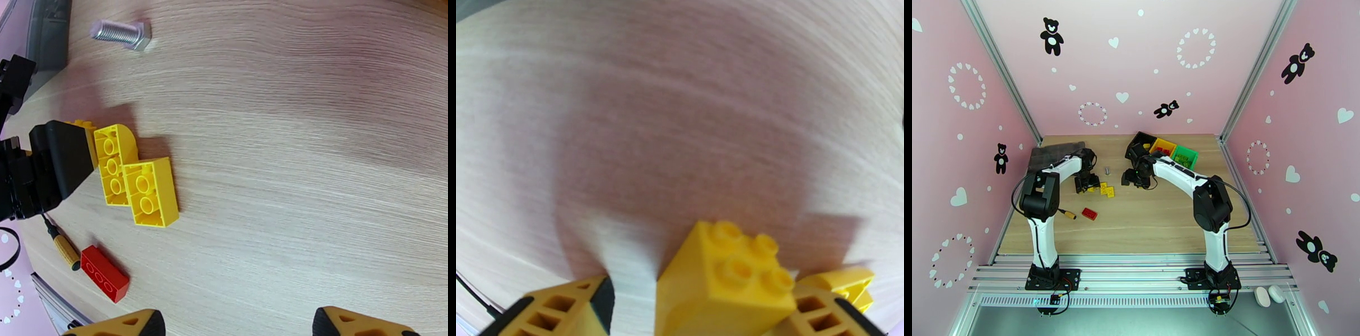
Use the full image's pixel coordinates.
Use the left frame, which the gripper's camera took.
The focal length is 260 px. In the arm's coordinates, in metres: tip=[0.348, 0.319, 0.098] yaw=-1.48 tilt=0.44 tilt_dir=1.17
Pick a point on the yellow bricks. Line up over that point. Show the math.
Yellow bricks: pixel (143, 185)
Spot straight below the gripper: (289, 233)
Error right in the picture ≈ -0.105 m
Error up in the picture ≈ 0.029 m
Picture right, in the arm's axes = (cos(yaw), sin(yaw)) = (cos(-1.48), sin(-1.48)) = (0.091, -0.996)
Picture up, in the arm's axes = (-sin(yaw), cos(yaw)) = (0.996, 0.091)
Move = error right × picture right + error up × picture up = -0.105 × (0.091, -0.996) + 0.029 × (0.996, 0.091) = (0.019, 0.107) m
New position = tip + move = (0.348, 0.319) + (0.019, 0.107) = (0.367, 0.426) m
Distance to move = √(0.019² + 0.107²) = 0.109 m
Lined up before moving (within 0.02 m)? 0.109 ≥ 0.02, so no
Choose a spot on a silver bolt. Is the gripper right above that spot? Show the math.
Silver bolt: pixel (120, 32)
Spot straight below the gripper: (289, 233)
Error right in the picture ≈ -0.112 m
Error up in the picture ≈ 0.144 m
Picture right, in the arm's axes = (cos(yaw), sin(yaw)) = (cos(-1.48), sin(-1.48)) = (0.091, -0.996)
Picture up, in the arm's axes = (-sin(yaw), cos(yaw)) = (0.996, 0.091)
Move = error right × picture right + error up × picture up = -0.112 × (0.091, -0.996) + 0.144 × (0.996, 0.091) = (0.133, 0.125) m
New position = tip + move = (0.348, 0.319) + (0.133, 0.125) = (0.481, 0.444) m
Distance to move = √(0.133² + 0.125²) = 0.183 m
Lined up (within 0.02 m)? 0.183 ≥ 0.02, so no
